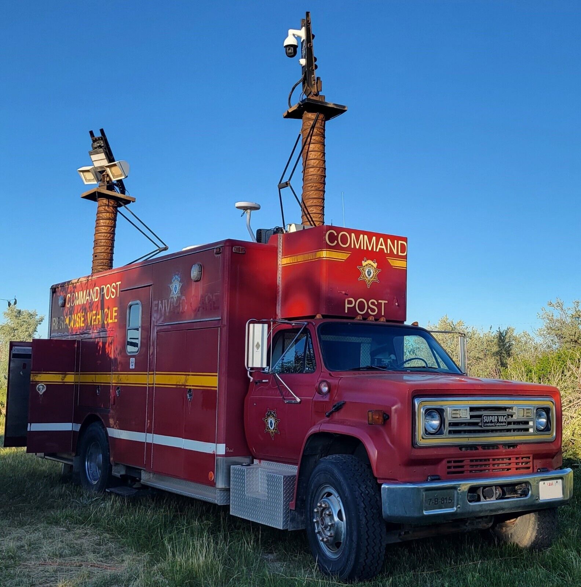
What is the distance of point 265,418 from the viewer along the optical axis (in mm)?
7074

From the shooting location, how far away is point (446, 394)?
566cm

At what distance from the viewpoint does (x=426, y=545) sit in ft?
22.6

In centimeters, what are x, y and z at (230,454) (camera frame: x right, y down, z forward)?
(-62, 167, 734)

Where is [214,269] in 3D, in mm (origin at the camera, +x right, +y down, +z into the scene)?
(-834, -267, 7762)

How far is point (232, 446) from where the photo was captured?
7352 mm

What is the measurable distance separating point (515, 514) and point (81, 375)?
6.90 metres

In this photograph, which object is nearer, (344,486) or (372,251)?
(344,486)

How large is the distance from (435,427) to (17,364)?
7841mm

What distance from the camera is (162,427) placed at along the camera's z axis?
8.55 m

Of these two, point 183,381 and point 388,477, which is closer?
point 388,477

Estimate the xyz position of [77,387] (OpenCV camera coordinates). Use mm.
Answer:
(-3316, 1462, 11016)

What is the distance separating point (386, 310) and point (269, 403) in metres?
1.65

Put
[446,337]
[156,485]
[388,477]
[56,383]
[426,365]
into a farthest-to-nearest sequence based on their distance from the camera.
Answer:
1. [446,337]
2. [56,383]
3. [156,485]
4. [426,365]
5. [388,477]

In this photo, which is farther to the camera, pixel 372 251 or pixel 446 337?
pixel 446 337

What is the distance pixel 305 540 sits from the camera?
23.9 feet

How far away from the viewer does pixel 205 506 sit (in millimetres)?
9094

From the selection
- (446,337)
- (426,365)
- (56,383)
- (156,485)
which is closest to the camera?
(426,365)

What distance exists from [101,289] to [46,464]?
4.46 meters

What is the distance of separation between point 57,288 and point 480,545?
8.40 metres

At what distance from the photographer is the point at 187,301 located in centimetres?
825

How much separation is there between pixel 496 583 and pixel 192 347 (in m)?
4.08

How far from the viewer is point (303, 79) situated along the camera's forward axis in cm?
1477
